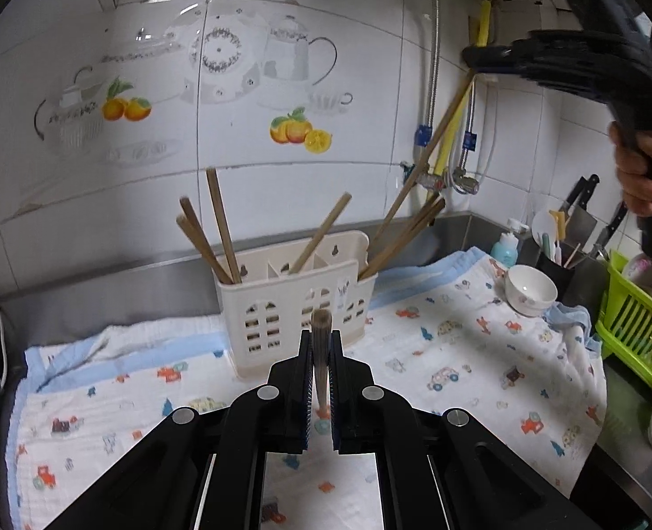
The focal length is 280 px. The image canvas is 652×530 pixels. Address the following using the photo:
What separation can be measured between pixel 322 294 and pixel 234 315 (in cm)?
9.6

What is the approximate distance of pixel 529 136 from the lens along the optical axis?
1.525ft

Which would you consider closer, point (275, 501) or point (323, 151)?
point (275, 501)

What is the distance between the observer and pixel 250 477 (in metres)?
0.046

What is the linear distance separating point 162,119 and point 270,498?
16.65 inches

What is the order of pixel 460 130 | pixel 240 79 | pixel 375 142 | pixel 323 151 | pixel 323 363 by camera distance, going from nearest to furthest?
pixel 323 363
pixel 240 79
pixel 323 151
pixel 375 142
pixel 460 130

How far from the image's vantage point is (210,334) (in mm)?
355

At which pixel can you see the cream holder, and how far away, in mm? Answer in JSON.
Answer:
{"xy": [297, 311], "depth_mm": 288}

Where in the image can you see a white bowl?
[530, 288]

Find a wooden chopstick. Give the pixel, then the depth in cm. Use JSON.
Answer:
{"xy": [320, 351], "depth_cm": 11.5}

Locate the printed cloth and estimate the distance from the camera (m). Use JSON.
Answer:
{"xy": [476, 351], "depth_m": 0.369}

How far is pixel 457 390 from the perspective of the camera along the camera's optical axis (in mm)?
305

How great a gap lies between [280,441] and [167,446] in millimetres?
31

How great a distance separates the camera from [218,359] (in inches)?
12.89

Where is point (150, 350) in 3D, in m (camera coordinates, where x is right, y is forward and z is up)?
(-0.241, 0.309, -0.116)

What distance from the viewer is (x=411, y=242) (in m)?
0.566

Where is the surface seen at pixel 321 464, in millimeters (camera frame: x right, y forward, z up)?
(-4, 220, -195)

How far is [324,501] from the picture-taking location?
184mm

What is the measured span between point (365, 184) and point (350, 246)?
0.154 meters

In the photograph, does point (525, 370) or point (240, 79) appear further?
point (525, 370)

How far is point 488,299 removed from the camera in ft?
1.624
